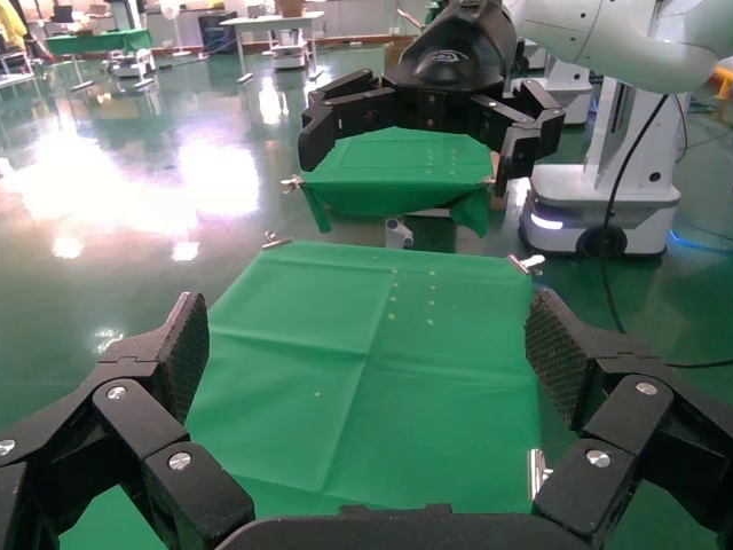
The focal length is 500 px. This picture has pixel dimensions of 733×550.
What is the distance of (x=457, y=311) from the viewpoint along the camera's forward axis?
3.538 feet

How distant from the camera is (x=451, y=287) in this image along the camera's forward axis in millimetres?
1156

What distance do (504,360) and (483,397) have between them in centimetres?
11.3

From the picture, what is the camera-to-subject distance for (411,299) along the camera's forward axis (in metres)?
1.11

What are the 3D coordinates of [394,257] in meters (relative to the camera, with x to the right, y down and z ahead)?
(0.068, -0.044, 1.266)

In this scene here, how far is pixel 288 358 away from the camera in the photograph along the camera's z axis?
92.9 centimetres

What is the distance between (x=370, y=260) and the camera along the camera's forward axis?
1.25 meters

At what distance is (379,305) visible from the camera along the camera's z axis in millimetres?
1091

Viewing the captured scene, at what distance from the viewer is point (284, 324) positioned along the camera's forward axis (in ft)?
3.35

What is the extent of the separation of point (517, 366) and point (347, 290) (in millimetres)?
402

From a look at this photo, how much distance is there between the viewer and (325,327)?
101.5 cm

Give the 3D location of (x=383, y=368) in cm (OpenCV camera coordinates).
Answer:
(2.8, 17.1, 91.4)

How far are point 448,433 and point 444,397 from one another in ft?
0.27

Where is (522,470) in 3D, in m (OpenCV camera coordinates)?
(0.226, 0.285, 0.736)

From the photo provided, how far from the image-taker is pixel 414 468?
2.380 ft
